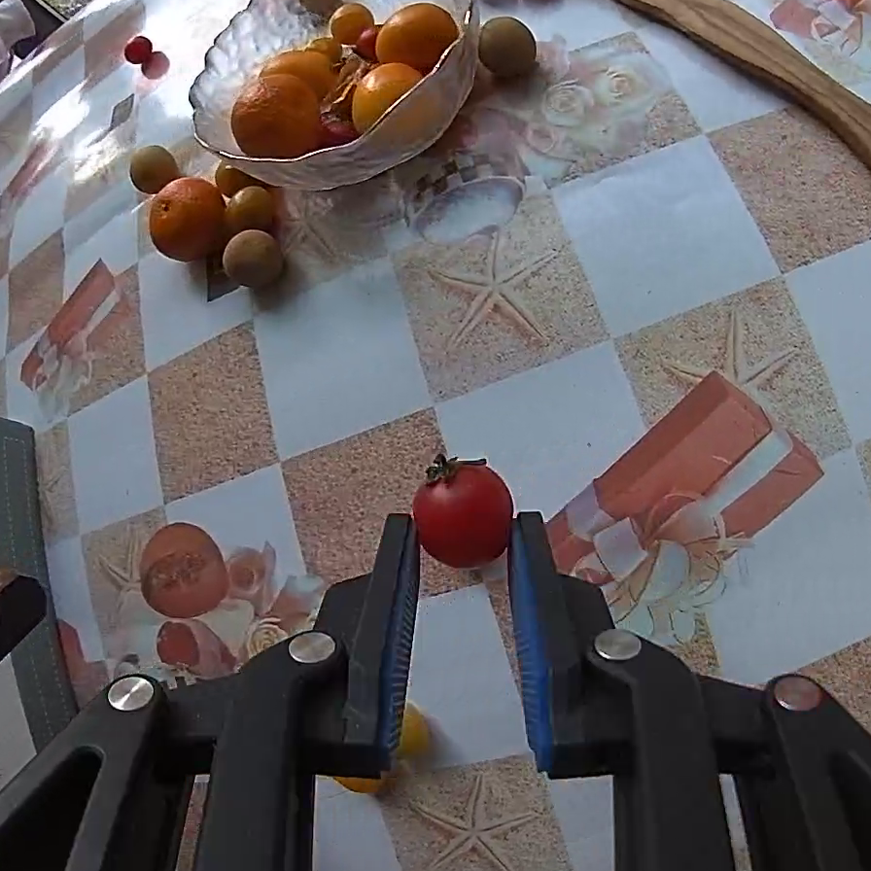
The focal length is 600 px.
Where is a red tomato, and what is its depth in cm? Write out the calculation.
Pixel: (461, 506)
Edge pixels: (454, 566), (469, 461)
Apparent size = sqrt((469 - 454)**2 + (566 - 461)**2) = 106 px
Physical size ~ 2.3 cm
Distance from the camera = focal length * physical size / apparent size = 600 * 2.3 / 106 = 13.0 cm
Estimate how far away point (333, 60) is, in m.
0.24
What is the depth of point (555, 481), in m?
0.19
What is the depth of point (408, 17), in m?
0.21
